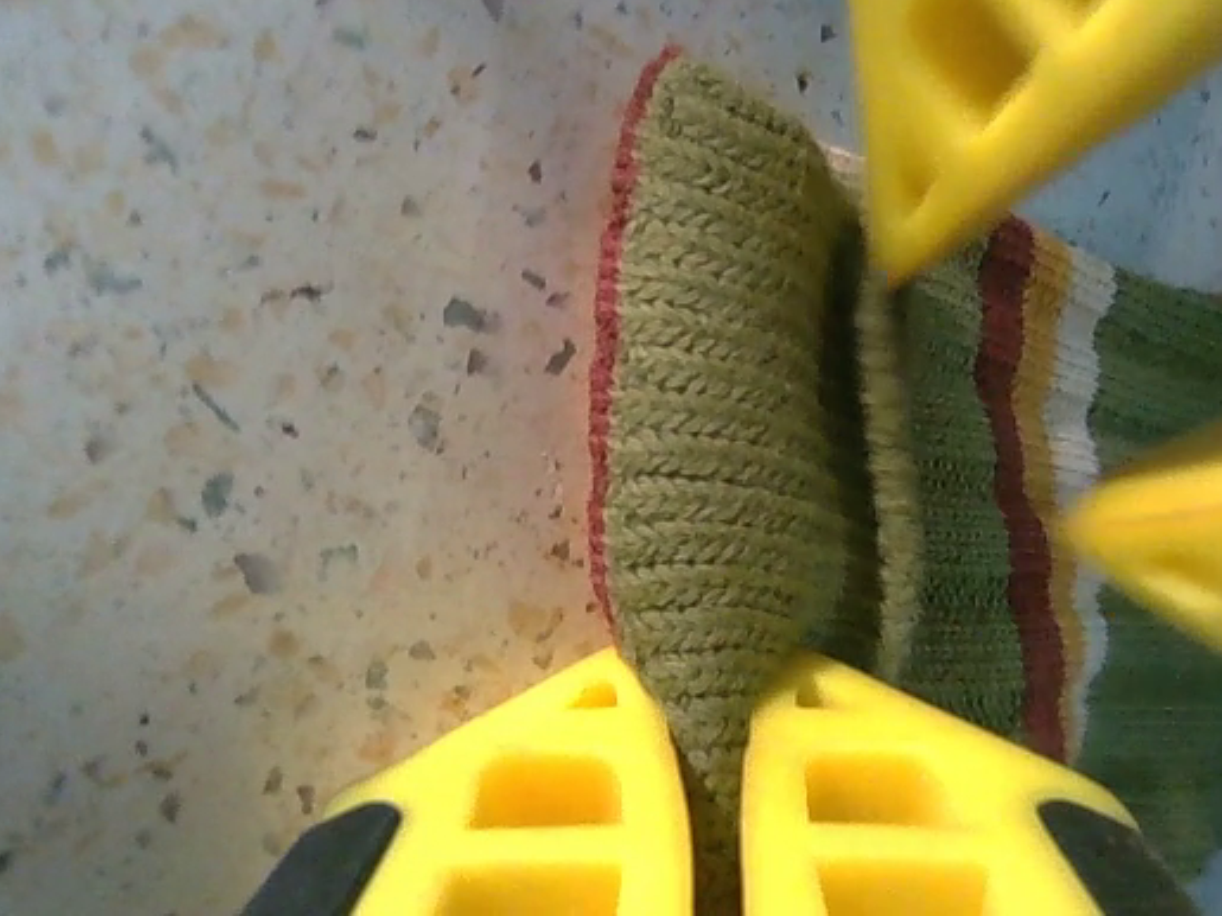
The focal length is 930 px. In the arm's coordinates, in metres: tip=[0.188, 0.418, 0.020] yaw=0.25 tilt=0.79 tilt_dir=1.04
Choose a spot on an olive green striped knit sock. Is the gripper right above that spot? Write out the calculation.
Olive green striped knit sock: pixel (710, 442)
Going straight down, the gripper lands at: (663, 679)
Gap right in the picture: about -0.006 m (measured in the arm's xy plane; from this camera angle, the point appears right of the landing spot)
Gap up in the picture: about 0.026 m
Picture right, in the arm's axes = (cos(yaw), sin(yaw)) = (cos(0.25), sin(0.25)) = (0.969, 0.247)
Picture up, in the arm's axes = (-sin(yaw), cos(yaw)) = (-0.247, 0.969)
Move = gap right * picture right + gap up * picture up = -0.006 * (0.969, 0.247) + 0.026 * (-0.247, 0.969) = (-0.012, 0.024) m
Target = tip + move = (0.188, 0.418) + (-0.012, 0.024) = (0.176, 0.442) m
Distance to move = sqrt((-0.012)^2 + 0.024^2) = 0.027 m
Lined up (within 0.02 m)? 0.027 >= 0.02, so no
